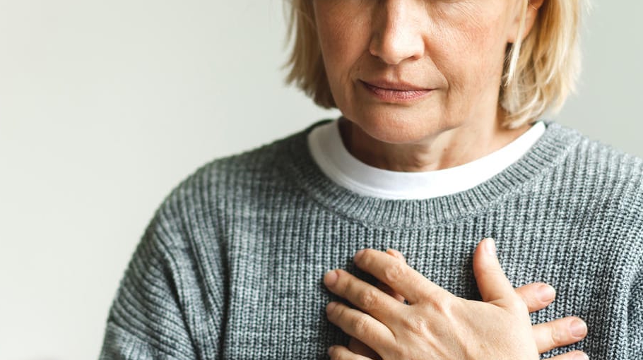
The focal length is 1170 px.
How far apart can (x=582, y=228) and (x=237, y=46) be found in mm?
1562

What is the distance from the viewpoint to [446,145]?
4.02 feet

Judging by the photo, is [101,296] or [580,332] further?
[101,296]

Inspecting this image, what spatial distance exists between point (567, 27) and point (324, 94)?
0.96ft

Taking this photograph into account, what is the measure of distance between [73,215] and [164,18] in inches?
20.0

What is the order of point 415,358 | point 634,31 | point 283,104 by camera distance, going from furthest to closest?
point 283,104, point 634,31, point 415,358

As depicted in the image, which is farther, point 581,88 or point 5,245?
point 5,245

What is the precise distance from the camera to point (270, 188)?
4.23 ft

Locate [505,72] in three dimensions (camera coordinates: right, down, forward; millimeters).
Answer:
(194, -114, 1248)

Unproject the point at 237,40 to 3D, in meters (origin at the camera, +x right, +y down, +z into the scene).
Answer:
(-0.19, -0.32, 2.63)

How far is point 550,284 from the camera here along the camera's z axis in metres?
1.17

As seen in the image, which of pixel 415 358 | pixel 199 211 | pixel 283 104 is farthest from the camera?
pixel 283 104

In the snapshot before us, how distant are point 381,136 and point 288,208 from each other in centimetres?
17

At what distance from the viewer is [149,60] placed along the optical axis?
2660 mm

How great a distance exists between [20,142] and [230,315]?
5.20ft

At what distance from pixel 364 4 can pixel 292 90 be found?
144 cm

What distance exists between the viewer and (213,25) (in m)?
2.63

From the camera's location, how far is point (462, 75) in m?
1.13

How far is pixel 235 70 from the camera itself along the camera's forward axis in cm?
263

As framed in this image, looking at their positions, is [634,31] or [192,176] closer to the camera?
[192,176]

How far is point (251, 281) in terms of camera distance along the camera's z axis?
124 centimetres

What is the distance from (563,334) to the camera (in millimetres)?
1128

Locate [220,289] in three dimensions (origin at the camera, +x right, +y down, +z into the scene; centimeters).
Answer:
(-11, 12, 126)
